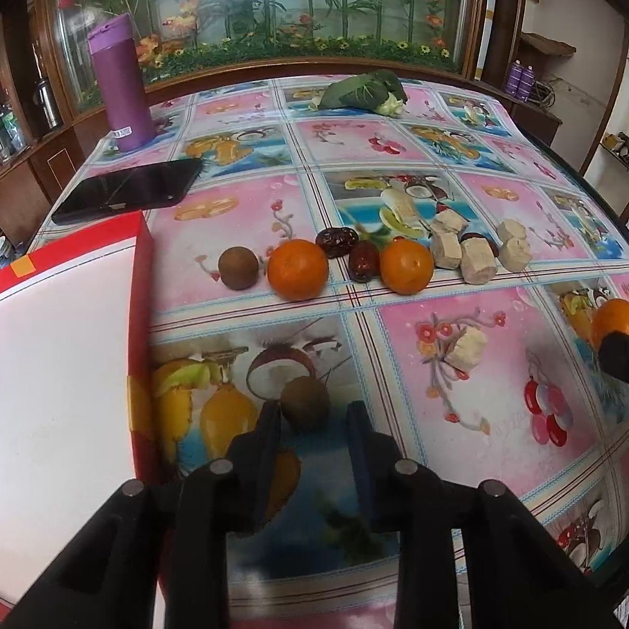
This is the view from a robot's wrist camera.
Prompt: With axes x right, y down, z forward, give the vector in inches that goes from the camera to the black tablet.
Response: (-5.4, -5.3, 8.7)

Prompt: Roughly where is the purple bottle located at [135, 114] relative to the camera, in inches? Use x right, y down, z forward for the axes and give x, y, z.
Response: (-9.4, -11.7, 10.4)

